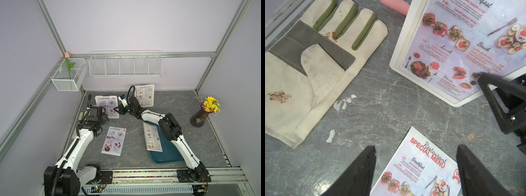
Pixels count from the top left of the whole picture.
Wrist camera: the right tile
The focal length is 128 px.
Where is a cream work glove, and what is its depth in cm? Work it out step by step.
Location: (305, 71)
Endpoints: (277, 42), (340, 94)
Apparent size = √((340 - 277)² + (94 - 42)²) = 82 px
Actual size ≈ 13.4 cm
Distance = focal length × actual size / apparent size = 128 × 13.4 / 82 = 20.9 cm
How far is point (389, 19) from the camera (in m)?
0.292
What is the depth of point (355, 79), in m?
0.243
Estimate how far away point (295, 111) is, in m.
0.205
